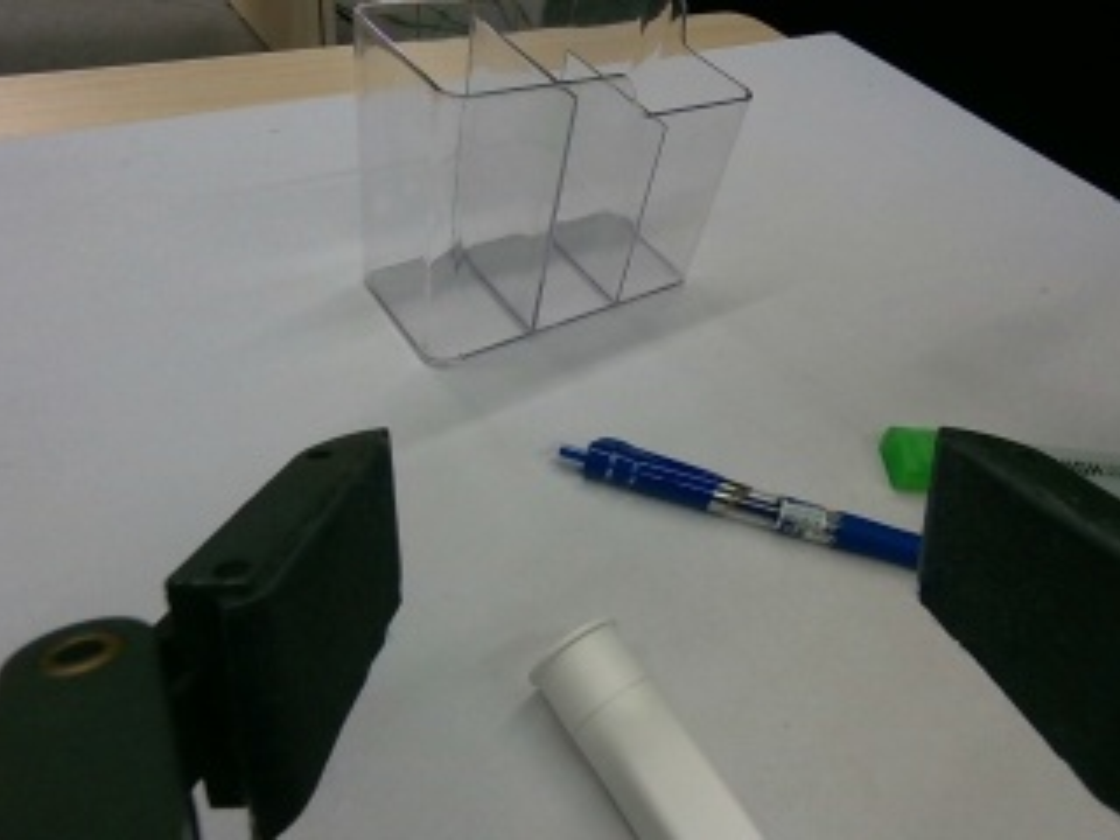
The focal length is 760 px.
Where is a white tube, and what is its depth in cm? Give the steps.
Location: (642, 736)
Edges: (598, 783), (681, 725)
Span in the image = √((681 − 598)² + (783 − 725)²) = 101 px
Actual span ≈ 2.3 cm
Depth = focal length × actual span ÷ span in the image = 760 × 2.3 ÷ 101 = 17.3 cm
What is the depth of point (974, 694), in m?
0.223
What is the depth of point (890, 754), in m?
0.206
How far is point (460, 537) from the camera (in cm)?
22.5
